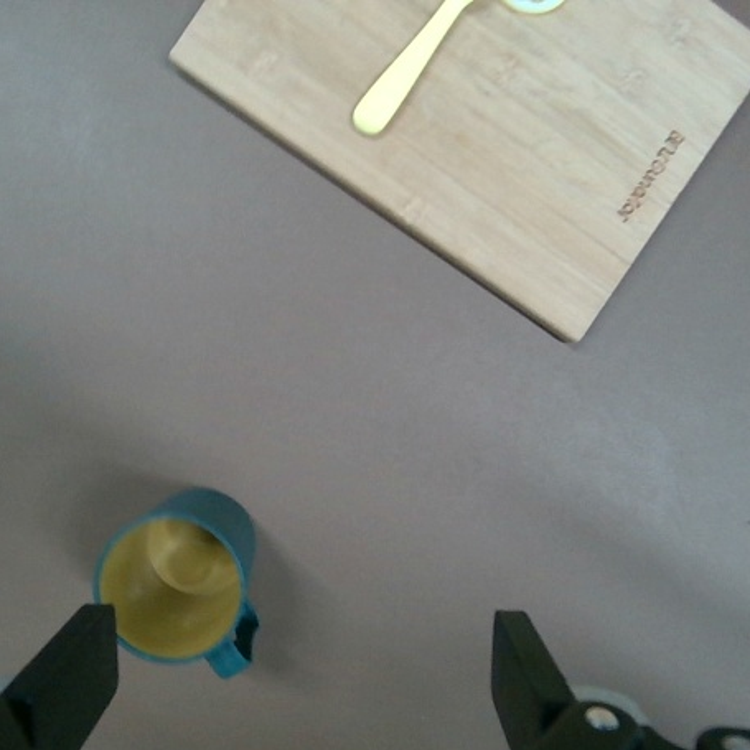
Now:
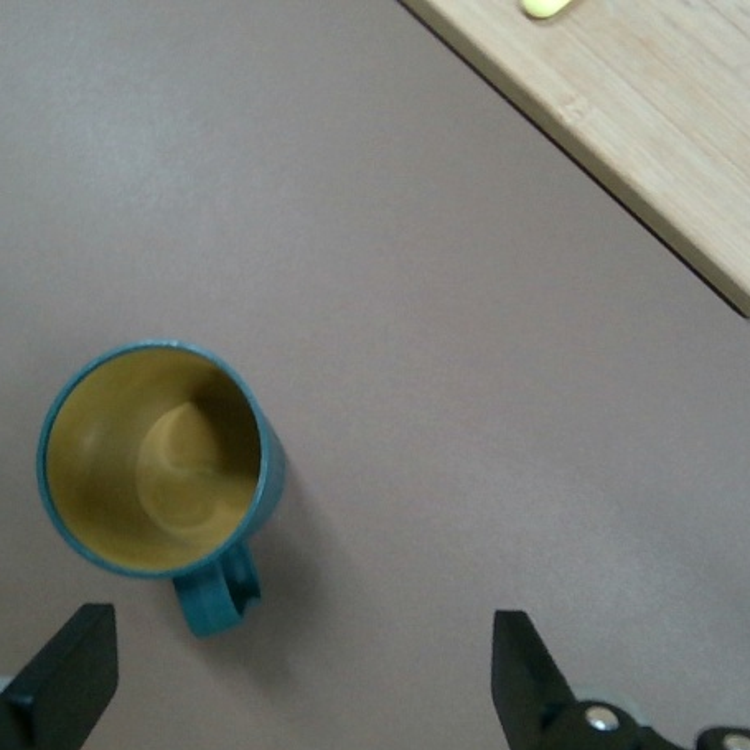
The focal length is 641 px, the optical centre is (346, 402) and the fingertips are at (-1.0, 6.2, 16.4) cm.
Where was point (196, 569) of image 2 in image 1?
[220, 646]
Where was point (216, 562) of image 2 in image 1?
[227, 637]
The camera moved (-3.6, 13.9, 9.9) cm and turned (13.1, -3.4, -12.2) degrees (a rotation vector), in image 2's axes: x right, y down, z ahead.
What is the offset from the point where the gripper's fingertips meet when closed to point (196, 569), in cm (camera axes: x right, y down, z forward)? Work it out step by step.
Match in image 1: (220, 646)
Lens distortion: small
Without the rotation = (220, 646) rotated by (-13.1, 3.4, 12.2) degrees = (176, 794)
Shift in y = 794 - 569 = 225 px
Pixels from centre = 794 - 402 = 392 px
Depth = (focal length * move down - pixels from centre * move ahead) / shift = (641 * 13.9 - 392 * 9.9) / 225 = (8909.9 - 3880.8) / 225 = 5029.1 / 225 = 22.4 cm
Right of the camera = (x - centre x) * depth / focal length = (196 - 346) * 22.4 / 641 = -5.2 cm
Down from the camera = (y - centre y) * depth / focal length = (569 - 402) * 22.4 / 641 = 5.8 cm
From the fingertips = (right, down, depth) - fingertips = (-5.2, 5.8, 22.4) - (-1.0, 6.2, 16.4) = (-4.2, -0.4, 6.0) cm
If I closed now, would that point be between the fingertips? no
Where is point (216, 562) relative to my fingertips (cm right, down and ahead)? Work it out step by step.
Match in image 1: (227, 637)
Lens distortion: small
Without the rotation = (227, 637) rotated by (-13.1, 3.4, 12.2) degrees = (186, 785)
Shift in y = 785 - 562 = 223 px
Pixels from centre = 785 - 402 = 383 px
Depth = (focal length * move down - pixels from centre * move ahead) / shift = (641 * 13.9 - 383 * 9.9) / 223 = (8909.9 - 3791.7) / 223 = 5118.2 / 223 = 23.0 cm
Right of the camera = (x - centre x) * depth / focal length = (216 - 346) * 23.0 / 641 = -4.7 cm
Down from the camera = (y - centre y) * depth / focal length = (562 - 402) * 23.0 / 641 = 5.7 cm
From the fingertips = (right, down, depth) - fingertips = (-4.7, 5.7, 23.0) - (-1.0, 6.2, 16.4) = (-3.7, -0.5, 6.6) cm
If I closed now, would that point be between the fingertips? no
